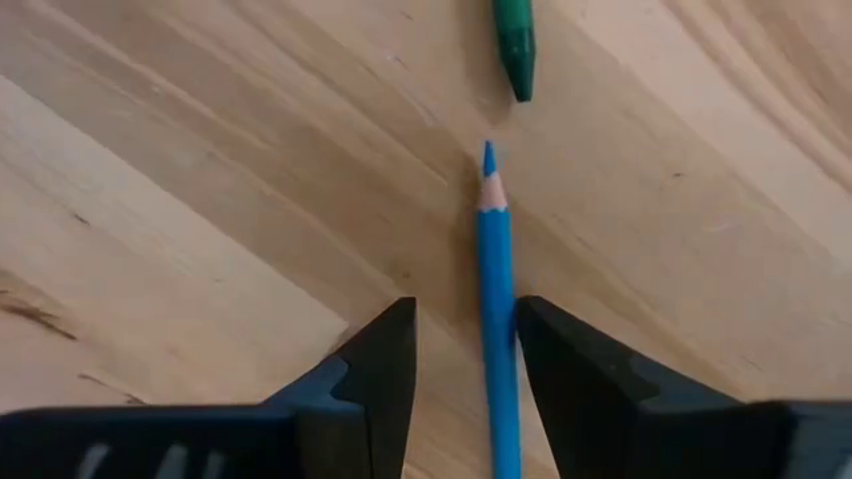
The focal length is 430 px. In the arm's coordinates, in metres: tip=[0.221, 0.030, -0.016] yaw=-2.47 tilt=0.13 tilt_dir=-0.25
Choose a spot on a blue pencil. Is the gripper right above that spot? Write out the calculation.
Blue pencil: at (497, 306)
Going straight down, the gripper lands at: (475, 314)
Error right in the picture: about 0.005 m
Error up in the picture: about 0.004 m
Picture right, in the arm's axes = (cos(yaw), sin(yaw)) = (cos(-2.47), sin(-2.47)) = (-0.783, -0.622)
Picture up, in the arm's axes = (-sin(yaw), cos(yaw)) = (0.622, -0.783)
Move = error right * picture right + error up * picture up = 0.005 * (-0.783, -0.622) + 0.004 * (0.622, -0.783) = (-0.001, -0.006) m
Goal = tip + move = (0.221, 0.030) + (-0.001, -0.006) = (0.220, 0.024) m
Length of the move = sqrt((-0.001)^2 + (-0.006)^2) = 0.006 m
Lined up (within 0.02 m)? 0.006 < 0.02, so yes
